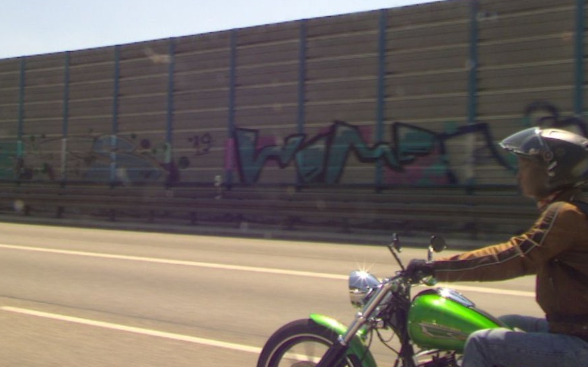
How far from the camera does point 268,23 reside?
1673cm

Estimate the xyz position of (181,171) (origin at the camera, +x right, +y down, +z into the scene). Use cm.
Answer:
(-307, -32, 1783)

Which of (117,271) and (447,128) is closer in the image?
(117,271)

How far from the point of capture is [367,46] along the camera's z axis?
15.6 meters

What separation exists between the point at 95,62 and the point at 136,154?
3182 mm

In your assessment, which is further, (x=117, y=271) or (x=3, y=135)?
(x=3, y=135)

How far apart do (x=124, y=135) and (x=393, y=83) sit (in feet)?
26.3

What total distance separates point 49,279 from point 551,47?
10.6m

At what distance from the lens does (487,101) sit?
1436 centimetres

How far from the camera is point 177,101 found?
17937 millimetres

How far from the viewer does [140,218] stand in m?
17.6

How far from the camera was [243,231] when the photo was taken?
14.8 m

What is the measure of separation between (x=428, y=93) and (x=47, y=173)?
1199 centimetres

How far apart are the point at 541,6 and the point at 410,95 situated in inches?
122

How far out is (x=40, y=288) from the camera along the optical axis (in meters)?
8.03

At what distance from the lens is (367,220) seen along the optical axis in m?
15.4

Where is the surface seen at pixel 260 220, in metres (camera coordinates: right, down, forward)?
(-0.90, 0.89, 16.75)

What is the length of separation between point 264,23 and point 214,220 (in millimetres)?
4960

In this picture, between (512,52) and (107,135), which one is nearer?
(512,52)

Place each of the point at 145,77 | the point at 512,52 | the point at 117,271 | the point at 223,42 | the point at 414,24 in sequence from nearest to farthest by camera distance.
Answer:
the point at 117,271, the point at 512,52, the point at 414,24, the point at 223,42, the point at 145,77

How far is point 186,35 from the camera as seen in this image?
17.8 metres

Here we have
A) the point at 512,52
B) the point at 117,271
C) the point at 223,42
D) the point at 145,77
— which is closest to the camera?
the point at 117,271

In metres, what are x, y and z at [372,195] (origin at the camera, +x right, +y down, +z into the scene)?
(1.61, 0.23, 14.14)
